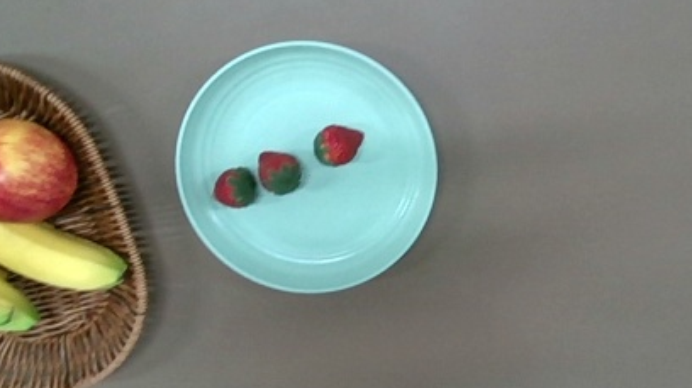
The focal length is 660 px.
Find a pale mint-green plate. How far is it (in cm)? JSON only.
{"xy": [323, 238], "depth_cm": 53.2}
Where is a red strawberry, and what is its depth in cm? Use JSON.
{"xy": [336, 141], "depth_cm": 48.6}
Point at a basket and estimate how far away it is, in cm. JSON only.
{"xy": [85, 336], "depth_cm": 53.8}
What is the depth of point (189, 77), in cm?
50.0
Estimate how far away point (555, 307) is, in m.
0.558
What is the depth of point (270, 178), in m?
0.488
